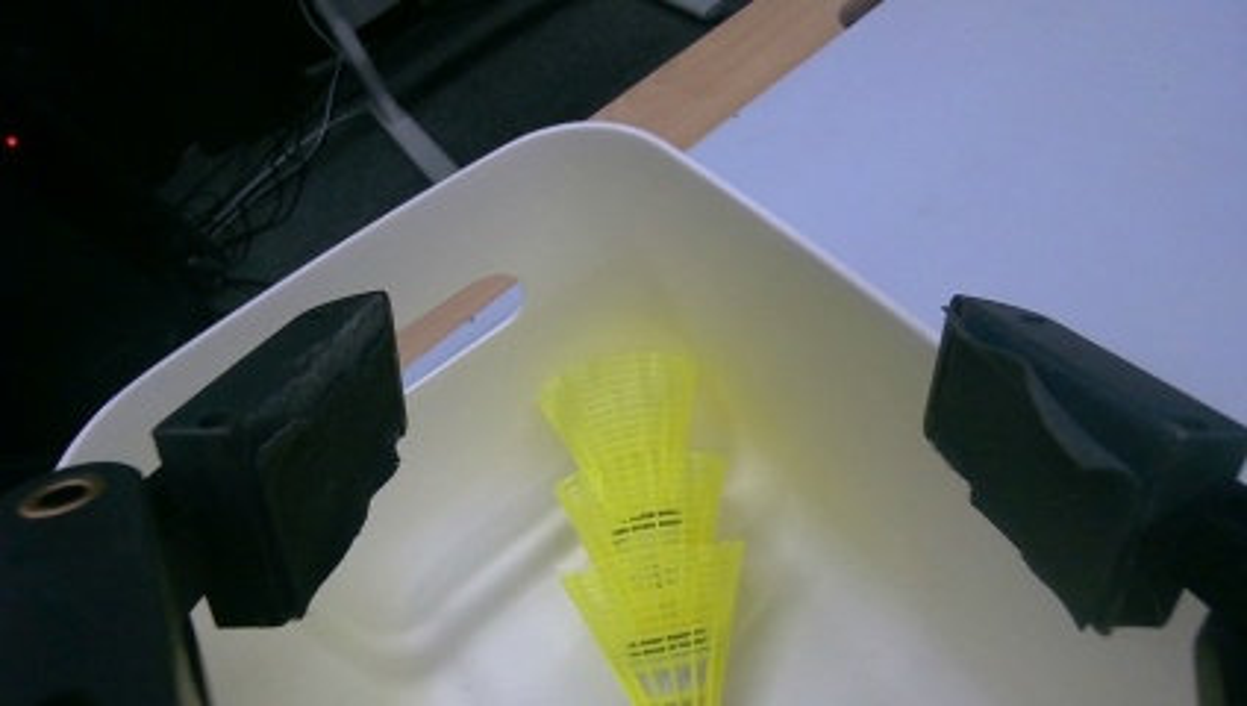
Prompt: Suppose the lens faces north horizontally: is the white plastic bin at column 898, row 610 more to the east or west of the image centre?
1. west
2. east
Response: 2

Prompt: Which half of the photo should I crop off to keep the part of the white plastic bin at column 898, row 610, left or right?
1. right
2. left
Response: 2

